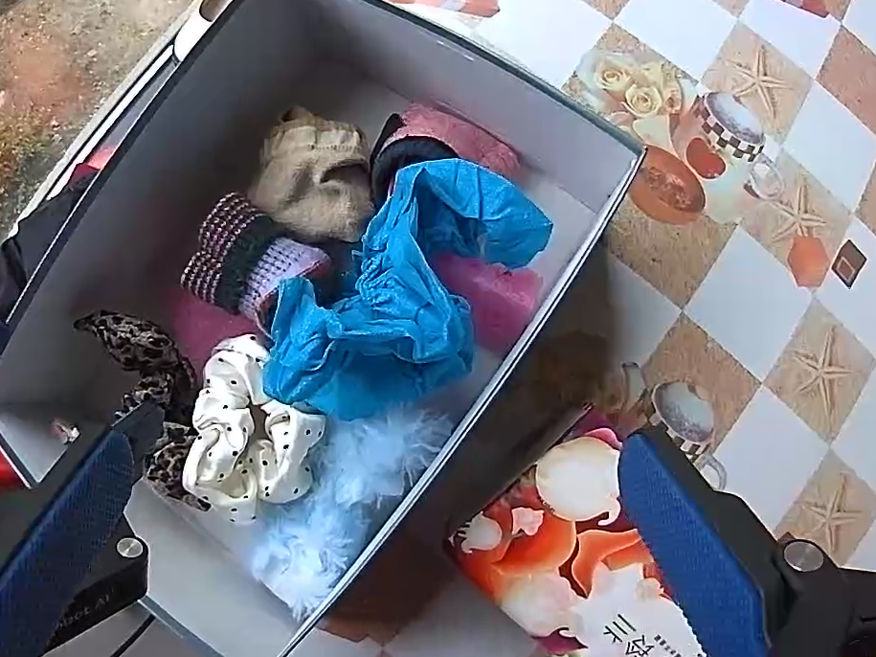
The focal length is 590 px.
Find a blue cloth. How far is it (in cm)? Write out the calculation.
Position in the image: (395, 337)
Endpoints: (296, 404), (518, 189)
Size in the image = √((518 - 296)² + (404 - 189)²) = 309 px
Actual size ≈ 13.1 cm
Distance from the camera = focal length × actual size / size in the image = 590 × 13.1 / 309 = 25.0 cm
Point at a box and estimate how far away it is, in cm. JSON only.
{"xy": [300, 38], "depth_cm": 33.2}
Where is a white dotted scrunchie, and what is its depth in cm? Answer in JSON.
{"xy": [235, 466], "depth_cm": 26.6}
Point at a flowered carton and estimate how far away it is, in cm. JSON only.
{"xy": [555, 549], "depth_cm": 22.1}
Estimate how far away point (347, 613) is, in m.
0.290
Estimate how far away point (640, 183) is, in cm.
30.8
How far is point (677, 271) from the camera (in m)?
0.294
